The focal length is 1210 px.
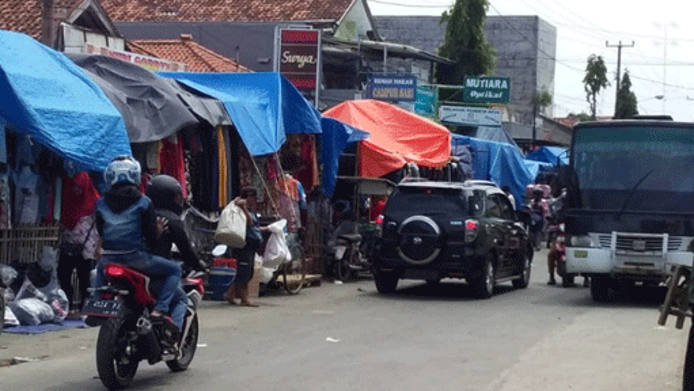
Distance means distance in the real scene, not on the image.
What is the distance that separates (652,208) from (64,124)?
32.8ft

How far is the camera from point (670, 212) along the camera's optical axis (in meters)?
19.6

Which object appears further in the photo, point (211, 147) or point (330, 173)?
point (330, 173)

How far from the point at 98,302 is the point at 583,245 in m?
11.5

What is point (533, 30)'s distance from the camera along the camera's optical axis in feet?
228

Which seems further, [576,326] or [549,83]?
[549,83]

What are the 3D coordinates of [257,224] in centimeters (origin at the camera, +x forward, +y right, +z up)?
(1900, -140, -46)

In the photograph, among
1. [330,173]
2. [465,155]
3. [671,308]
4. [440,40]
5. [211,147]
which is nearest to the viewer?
[671,308]

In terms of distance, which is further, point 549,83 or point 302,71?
point 549,83

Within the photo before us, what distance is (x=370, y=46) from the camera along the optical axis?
45.4m

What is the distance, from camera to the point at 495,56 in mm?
52508

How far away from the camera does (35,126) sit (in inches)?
544

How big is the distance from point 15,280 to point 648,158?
1038 centimetres

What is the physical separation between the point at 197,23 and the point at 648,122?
31266mm

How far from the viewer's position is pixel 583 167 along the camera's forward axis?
66.7 feet

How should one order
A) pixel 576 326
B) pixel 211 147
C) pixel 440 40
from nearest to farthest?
pixel 576 326 < pixel 211 147 < pixel 440 40

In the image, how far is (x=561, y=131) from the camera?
71675 mm

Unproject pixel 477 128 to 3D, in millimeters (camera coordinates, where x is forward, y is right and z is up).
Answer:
(43099, 4646, 2396)

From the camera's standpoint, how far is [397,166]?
82.8 feet

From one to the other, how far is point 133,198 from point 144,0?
4255 centimetres

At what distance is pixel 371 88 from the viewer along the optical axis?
38.4 metres

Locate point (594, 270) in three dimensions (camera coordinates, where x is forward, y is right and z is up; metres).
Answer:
(19.81, 4.06, -1.24)

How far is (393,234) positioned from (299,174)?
12.4 feet
